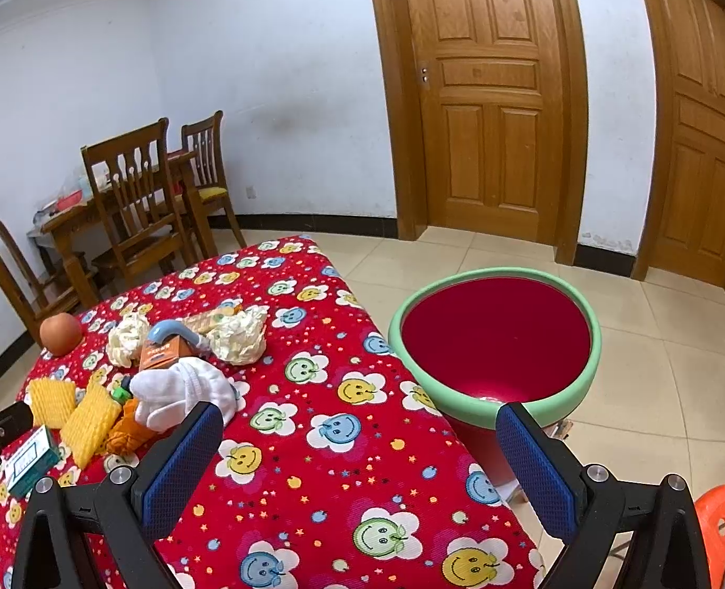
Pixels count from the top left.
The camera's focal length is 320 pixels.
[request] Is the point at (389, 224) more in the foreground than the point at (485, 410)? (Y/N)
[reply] N.
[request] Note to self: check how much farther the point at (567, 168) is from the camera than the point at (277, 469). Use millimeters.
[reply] 1096 millimeters.
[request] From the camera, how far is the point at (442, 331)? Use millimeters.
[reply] 457 millimeters.
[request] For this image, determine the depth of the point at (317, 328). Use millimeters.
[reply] 322 millimeters.
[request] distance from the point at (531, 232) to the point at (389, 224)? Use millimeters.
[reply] 824 millimeters.
